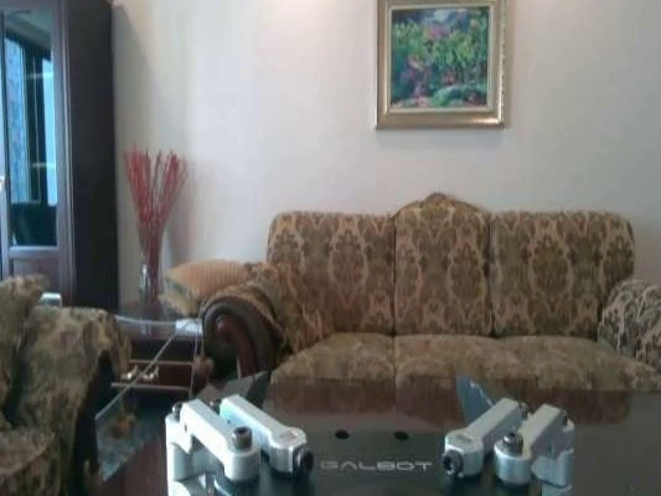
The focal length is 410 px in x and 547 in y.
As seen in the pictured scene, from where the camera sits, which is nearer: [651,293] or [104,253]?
[651,293]

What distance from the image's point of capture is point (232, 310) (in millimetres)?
1824

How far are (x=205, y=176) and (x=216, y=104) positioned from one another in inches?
14.93

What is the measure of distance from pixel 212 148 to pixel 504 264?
197.4cm

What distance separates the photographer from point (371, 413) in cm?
114.5

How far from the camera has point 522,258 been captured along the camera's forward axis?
7.341 feet

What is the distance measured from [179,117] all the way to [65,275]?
104.9 centimetres

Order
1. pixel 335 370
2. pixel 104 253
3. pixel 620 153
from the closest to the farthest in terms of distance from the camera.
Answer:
pixel 335 370
pixel 620 153
pixel 104 253

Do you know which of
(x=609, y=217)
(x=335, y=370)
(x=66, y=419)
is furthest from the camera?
(x=609, y=217)

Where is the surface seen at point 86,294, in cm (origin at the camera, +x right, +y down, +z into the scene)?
(-155.9, 22.3, 259.9)

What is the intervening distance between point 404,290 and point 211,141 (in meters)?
1.53

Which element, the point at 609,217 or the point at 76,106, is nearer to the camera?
the point at 609,217

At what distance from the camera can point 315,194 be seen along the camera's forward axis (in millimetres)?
2720

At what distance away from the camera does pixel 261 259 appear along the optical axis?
9.088ft

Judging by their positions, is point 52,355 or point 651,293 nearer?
point 52,355

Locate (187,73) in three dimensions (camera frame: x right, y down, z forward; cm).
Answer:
(-98.9, -90.9, 281.7)

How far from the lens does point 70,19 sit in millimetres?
2476

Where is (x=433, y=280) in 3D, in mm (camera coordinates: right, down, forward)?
(594, 140, 2304)

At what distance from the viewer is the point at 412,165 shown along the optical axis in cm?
264.3

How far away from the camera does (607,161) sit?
2.48 metres

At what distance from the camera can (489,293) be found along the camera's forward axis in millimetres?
2268

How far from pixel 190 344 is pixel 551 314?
1.90 m

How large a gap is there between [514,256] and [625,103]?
1.10 meters
